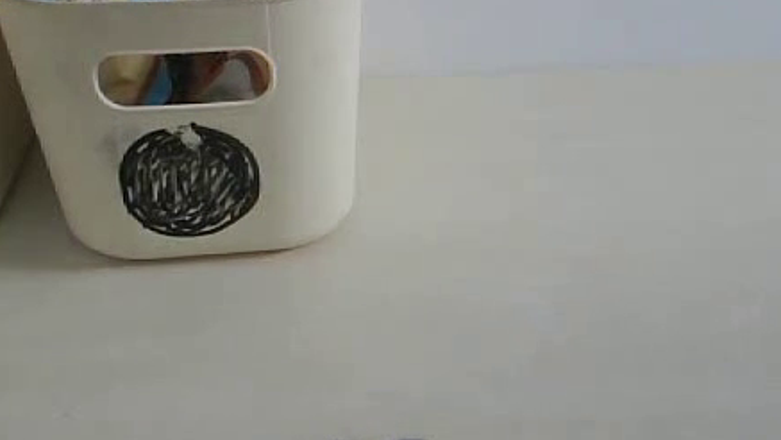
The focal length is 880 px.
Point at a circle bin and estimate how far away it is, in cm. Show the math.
Position in the image: (249, 176)
Edge pixels: (16, 67), (358, 67)
Span in the image = 358 - 16 = 342 px
Real span ≈ 15.8 cm
Depth = focal length * real span / span in the image = 880 * 15.8 / 342 = 40.7 cm
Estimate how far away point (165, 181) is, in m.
0.432
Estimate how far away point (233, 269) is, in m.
0.464
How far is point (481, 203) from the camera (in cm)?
51.7
